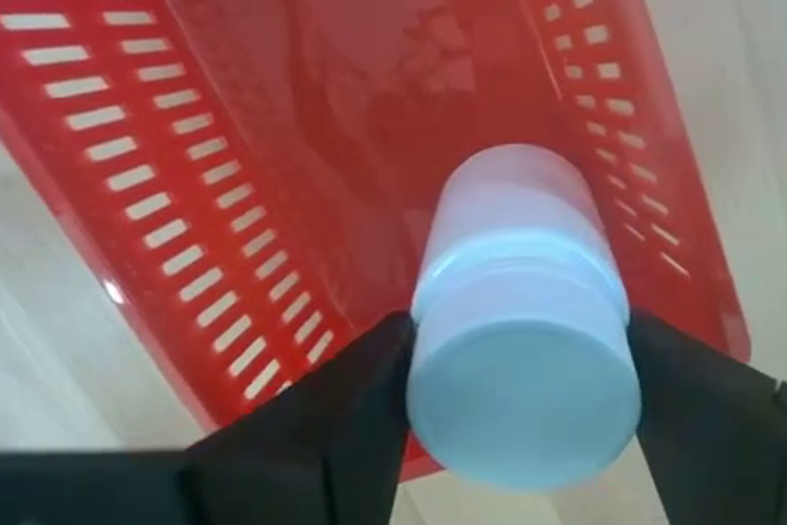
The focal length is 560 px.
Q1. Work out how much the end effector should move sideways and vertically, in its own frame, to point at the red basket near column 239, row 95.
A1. Move the gripper 6.8 centimeters left and 4.4 centimeters up.

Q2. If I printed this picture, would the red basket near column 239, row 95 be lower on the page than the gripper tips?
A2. No.

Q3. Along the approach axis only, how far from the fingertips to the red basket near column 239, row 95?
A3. 5.5 centimeters forward.

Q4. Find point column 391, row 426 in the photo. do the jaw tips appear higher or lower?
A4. In the photo, the jaw tips appear higher than point column 391, row 426.

